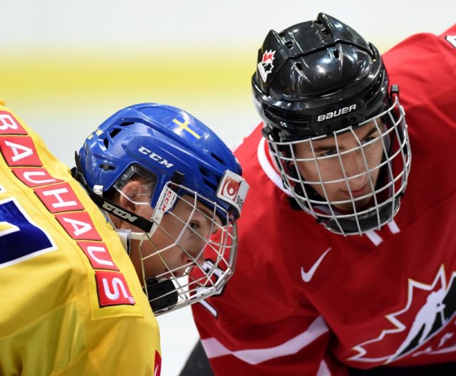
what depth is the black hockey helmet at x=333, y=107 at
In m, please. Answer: approx. 1.810m
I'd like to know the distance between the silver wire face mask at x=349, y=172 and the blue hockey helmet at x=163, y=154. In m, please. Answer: approx. 0.315m
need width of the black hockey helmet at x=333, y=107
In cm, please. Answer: approx. 22.0cm
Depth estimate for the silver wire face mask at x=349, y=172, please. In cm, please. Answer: approx. 186.3cm
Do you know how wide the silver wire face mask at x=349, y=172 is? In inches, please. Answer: approx. 8.0in
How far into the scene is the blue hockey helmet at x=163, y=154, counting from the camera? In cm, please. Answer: approx. 175.4cm
